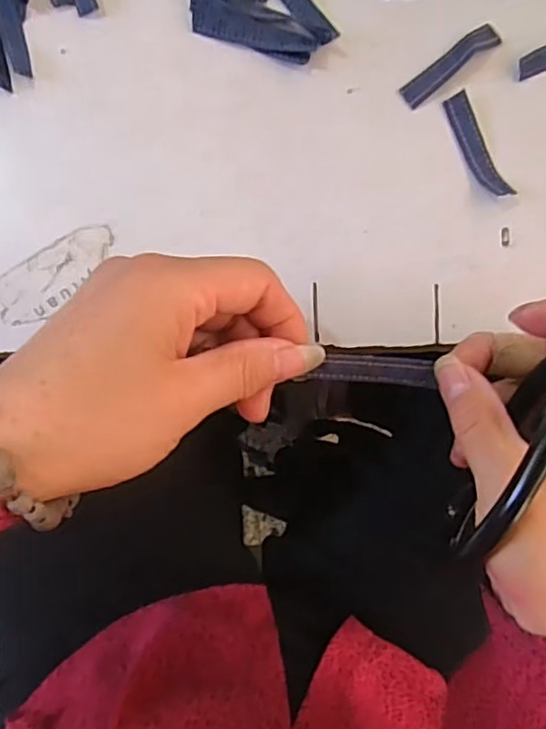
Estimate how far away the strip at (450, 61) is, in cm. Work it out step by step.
Opposite edges: (403, 100), (495, 30)
Physical span ≈ 5.3 cm
Span in the image = √((495 - 403)² + (100 - 30)²) = 116 px
Focal length ≈ 640 px
Depth = focal length × physical span / span in the image = 640 × 5.3 / 116 = 29.2 cm
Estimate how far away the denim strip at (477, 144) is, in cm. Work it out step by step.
Opposite edges: (451, 96), (502, 196)
Physical span ≈ 5.2 cm
Span in the image = √((502 - 451)² + (196 - 96)²) = 112 px
Depth = focal length × physical span / span in the image = 640 × 5.2 / 112 = 29.7 cm
